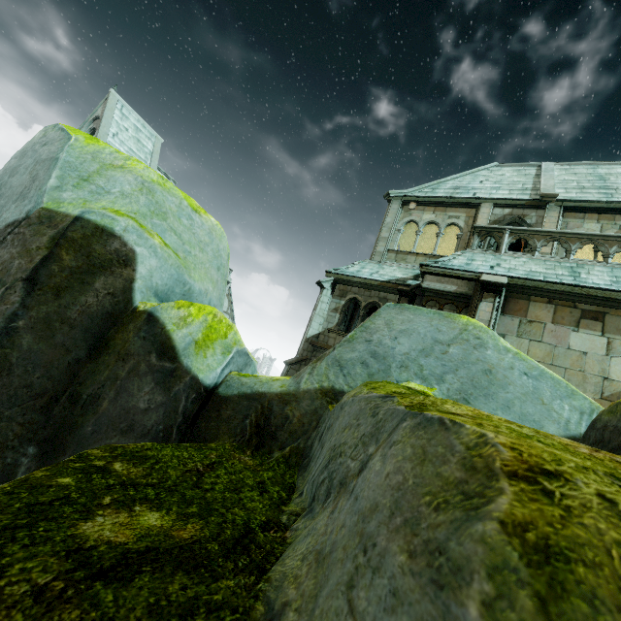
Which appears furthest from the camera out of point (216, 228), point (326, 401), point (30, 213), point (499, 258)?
point (499, 258)

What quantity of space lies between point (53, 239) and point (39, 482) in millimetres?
1891

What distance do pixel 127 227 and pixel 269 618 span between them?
2.87 m

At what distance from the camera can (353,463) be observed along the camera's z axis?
1113 mm

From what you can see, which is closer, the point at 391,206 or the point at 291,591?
the point at 291,591

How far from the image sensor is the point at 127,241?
2.71m

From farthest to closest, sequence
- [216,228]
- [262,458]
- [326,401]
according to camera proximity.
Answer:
[216,228]
[326,401]
[262,458]

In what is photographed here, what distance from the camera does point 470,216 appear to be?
1500cm

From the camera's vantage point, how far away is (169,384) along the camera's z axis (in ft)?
7.64

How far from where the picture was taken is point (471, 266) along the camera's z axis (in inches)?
429

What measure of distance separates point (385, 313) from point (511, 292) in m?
9.40

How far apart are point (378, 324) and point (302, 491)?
150 cm

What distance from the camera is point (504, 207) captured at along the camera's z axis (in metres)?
14.5

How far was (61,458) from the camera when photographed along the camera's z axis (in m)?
2.03

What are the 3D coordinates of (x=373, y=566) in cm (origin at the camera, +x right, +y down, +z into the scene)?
(12, 49, 60)

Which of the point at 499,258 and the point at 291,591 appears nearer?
the point at 291,591

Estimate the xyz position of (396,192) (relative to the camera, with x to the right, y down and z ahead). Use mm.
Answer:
(4693, -6443, 16969)

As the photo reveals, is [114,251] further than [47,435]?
Yes

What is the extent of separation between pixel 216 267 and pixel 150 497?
3.12 meters

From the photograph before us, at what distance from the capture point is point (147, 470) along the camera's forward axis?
1.45 metres

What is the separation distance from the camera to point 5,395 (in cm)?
198

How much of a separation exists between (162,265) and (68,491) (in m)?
2.25

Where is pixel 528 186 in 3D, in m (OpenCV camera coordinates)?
(11.14, -6.33, 15.88)
